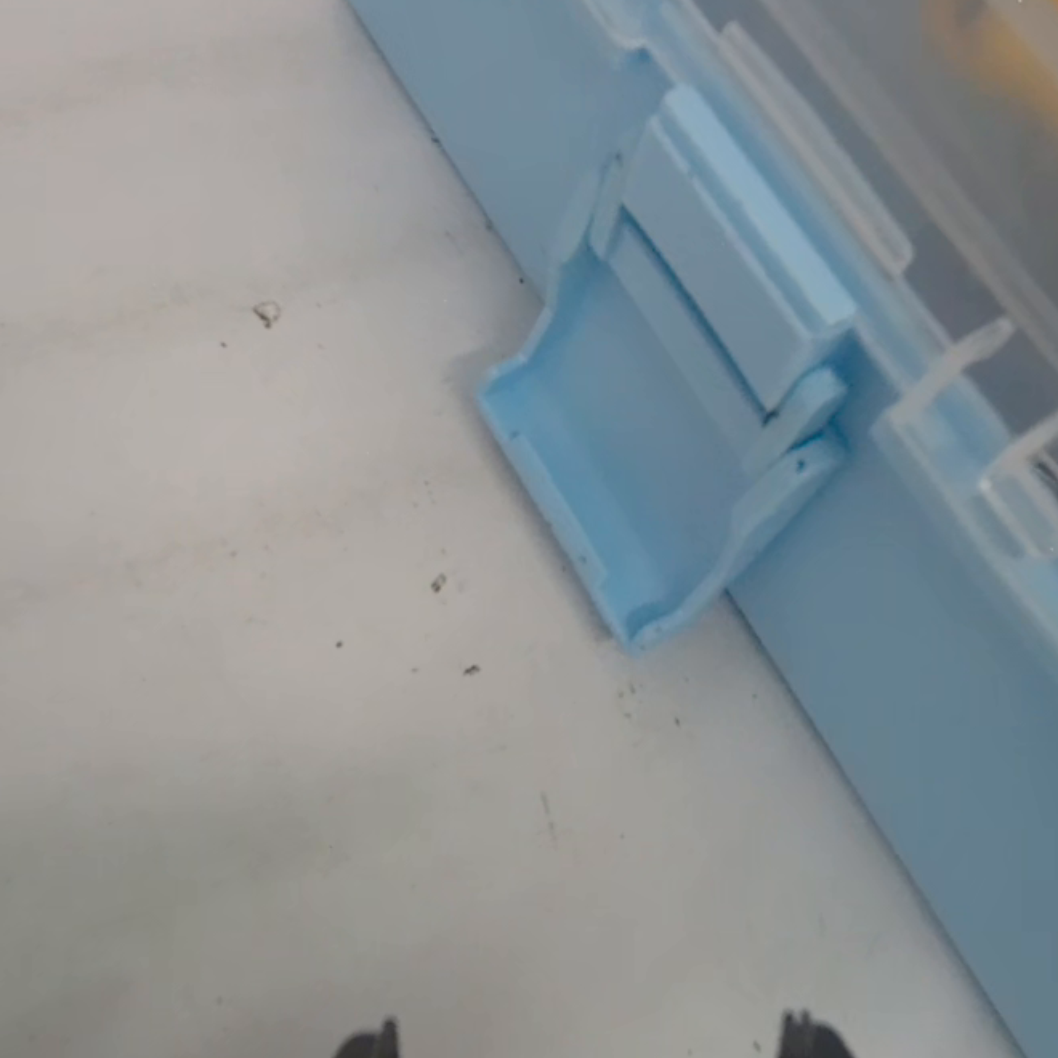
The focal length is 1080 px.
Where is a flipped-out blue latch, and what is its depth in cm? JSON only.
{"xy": [637, 478], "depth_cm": 15.8}
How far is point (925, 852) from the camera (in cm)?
15.0
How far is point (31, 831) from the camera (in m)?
0.140
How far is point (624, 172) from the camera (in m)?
0.121
